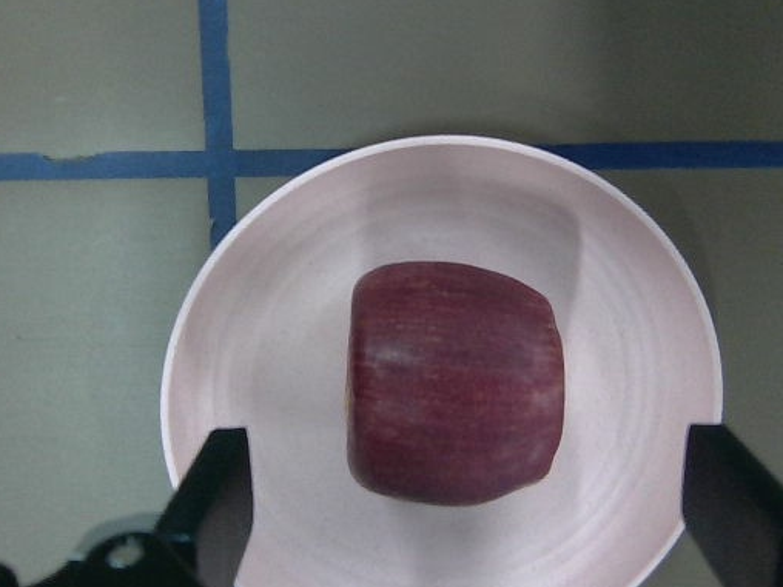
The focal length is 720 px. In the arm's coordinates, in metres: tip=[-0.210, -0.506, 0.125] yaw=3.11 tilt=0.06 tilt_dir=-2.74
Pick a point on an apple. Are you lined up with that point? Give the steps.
Apple: pixel (455, 376)
Where the gripper would land: (451, 393)
Error right in the picture: about 0.002 m
Error up in the picture: about 0.004 m
Picture right, in the arm's axes = (cos(yaw), sin(yaw)) = (cos(3.11), sin(3.11)) = (-1.000, 0.032)
Picture up, in the arm's axes = (-sin(yaw), cos(yaw)) = (-0.032, -1.000)
Move = error right * picture right + error up * picture up = 0.002 * (-1.000, 0.032) + 0.004 * (-0.032, -1.000) = (-0.002, -0.004) m
Target = tip + move = (-0.210, -0.506) + (-0.002, -0.004) = (-0.212, -0.510) m
Distance to move = sqrt((-0.002)^2 + (-0.004)^2) = 0.004 m
Lined up (within 0.02 m)? 0.004 < 0.02, so yes
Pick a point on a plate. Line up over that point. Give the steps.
Plate: pixel (279, 307)
Where the gripper would land: (451, 393)
Error right in the picture: about -0.056 m
Error up in the picture: about 0.009 m
Picture right, in the arm's axes = (cos(yaw), sin(yaw)) = (cos(3.11), sin(3.11)) = (-1.000, 0.032)
Picture up, in the arm's axes = (-sin(yaw), cos(yaw)) = (-0.032, -1.000)
Move = error right * picture right + error up * picture up = -0.056 * (-1.000, 0.032) + 0.009 * (-0.032, -1.000) = (0.056, -0.011) m
Target = tip + move = (-0.210, -0.506) + (0.056, -0.011) = (-0.154, -0.517) m
Distance to move = sqrt(0.056^2 + (-0.011)^2) = 0.057 m
Lined up before moving (within 0.02 m)? 0.057 >= 0.02, so no
